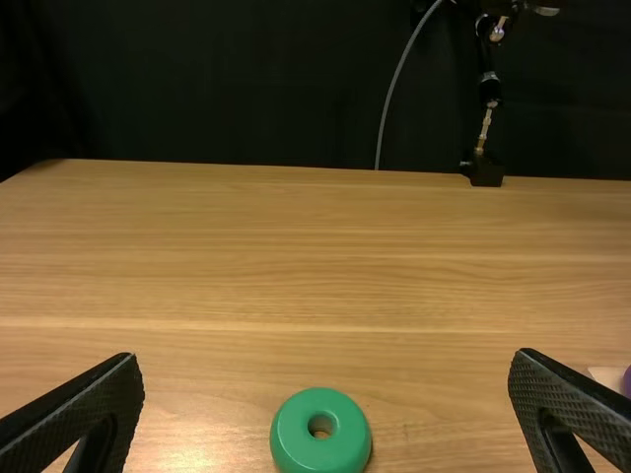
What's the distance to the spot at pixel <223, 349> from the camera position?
Its depth is about 28.6 cm.

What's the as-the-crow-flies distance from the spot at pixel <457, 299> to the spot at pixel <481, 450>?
Best guess: 14.3 cm.

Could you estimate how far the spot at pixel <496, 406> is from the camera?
Roughly 25.5 cm.

